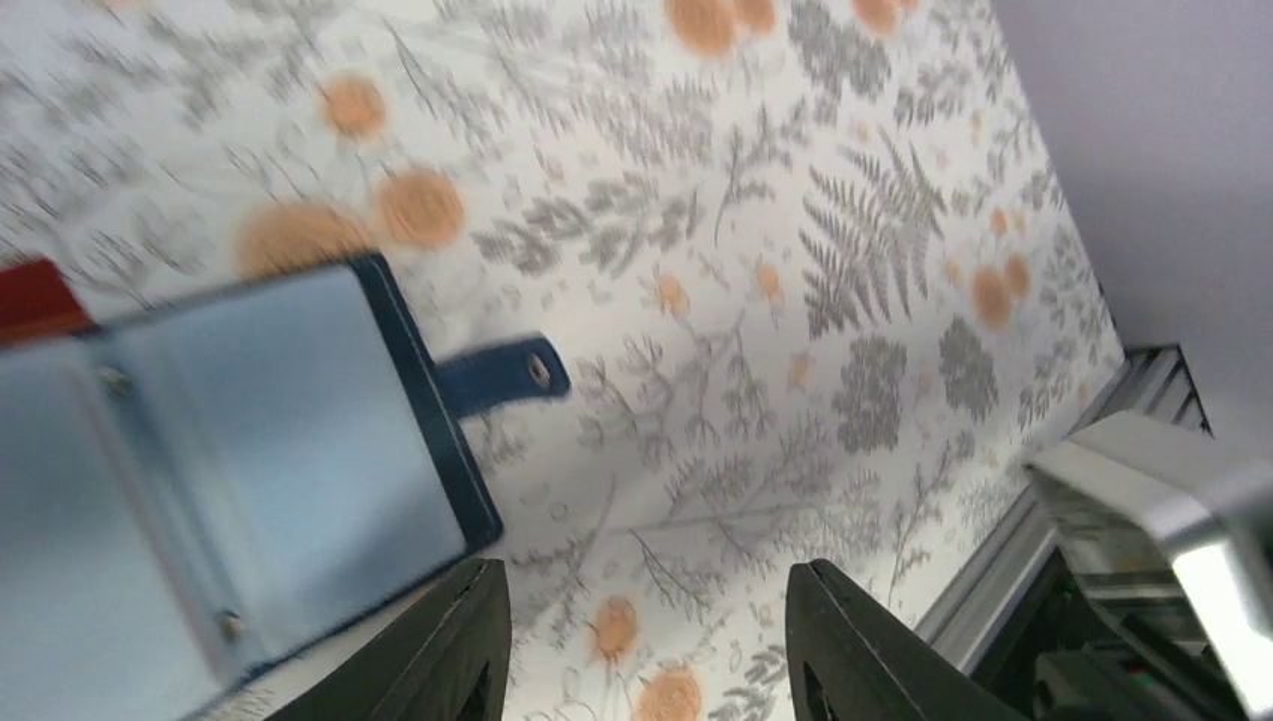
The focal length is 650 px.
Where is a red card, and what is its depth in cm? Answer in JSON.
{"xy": [41, 311], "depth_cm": 16.4}
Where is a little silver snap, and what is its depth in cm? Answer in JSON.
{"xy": [541, 376], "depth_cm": 20.1}
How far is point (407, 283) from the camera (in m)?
0.216
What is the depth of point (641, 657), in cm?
24.2
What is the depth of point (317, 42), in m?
0.212
